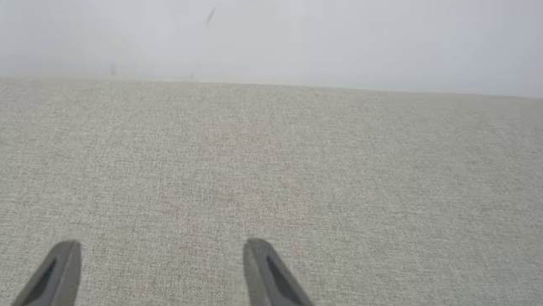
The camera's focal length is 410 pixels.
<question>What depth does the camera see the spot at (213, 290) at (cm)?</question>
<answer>Approximately 18.4 cm</answer>
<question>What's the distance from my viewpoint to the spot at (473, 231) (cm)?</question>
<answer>Approximately 24.7 cm</answer>
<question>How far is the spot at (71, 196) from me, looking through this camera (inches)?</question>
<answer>Approximately 8.4 in</answer>
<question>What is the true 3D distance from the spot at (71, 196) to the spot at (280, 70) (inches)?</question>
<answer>Approximately 13.9 in</answer>
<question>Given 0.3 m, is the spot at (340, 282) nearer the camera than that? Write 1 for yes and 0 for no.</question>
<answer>1</answer>
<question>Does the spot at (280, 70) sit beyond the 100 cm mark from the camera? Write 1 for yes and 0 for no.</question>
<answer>0</answer>
